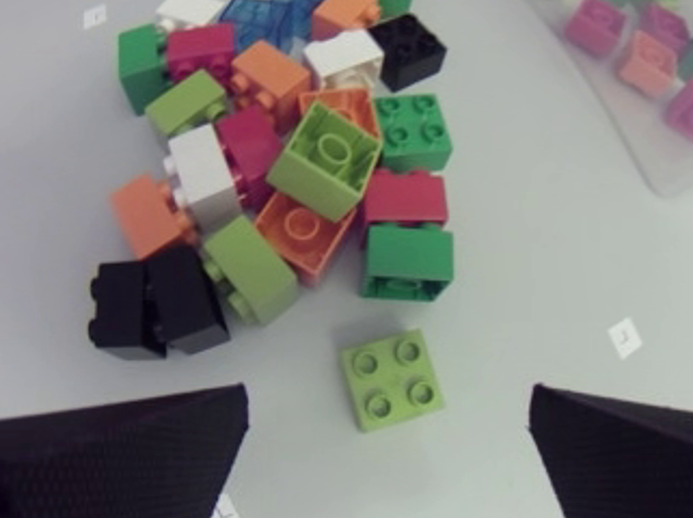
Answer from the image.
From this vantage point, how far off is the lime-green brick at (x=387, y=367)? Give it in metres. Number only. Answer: 0.176
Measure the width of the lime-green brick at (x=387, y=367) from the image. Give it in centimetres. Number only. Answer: 3.1
